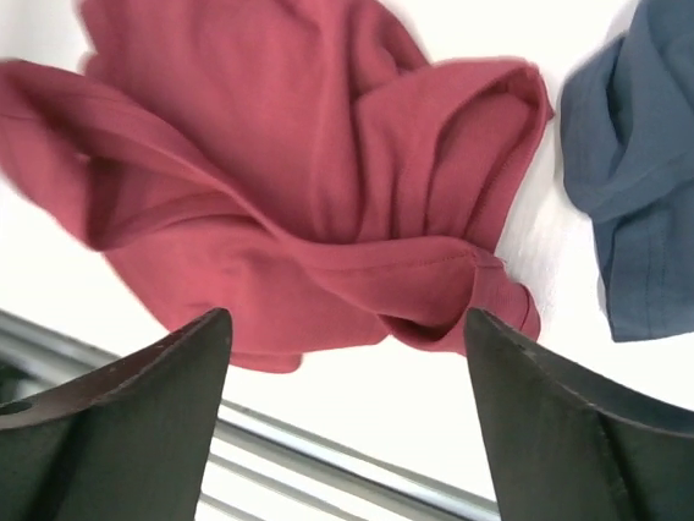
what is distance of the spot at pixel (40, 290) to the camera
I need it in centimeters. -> 37.8
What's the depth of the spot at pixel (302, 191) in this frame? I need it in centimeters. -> 27.7
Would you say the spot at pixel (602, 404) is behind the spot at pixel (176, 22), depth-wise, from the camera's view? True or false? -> false
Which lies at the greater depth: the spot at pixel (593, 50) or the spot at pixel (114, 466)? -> spot at pixel (593, 50)
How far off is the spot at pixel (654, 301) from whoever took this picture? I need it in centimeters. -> 23.1
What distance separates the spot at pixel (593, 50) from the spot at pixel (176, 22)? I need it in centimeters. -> 24.7
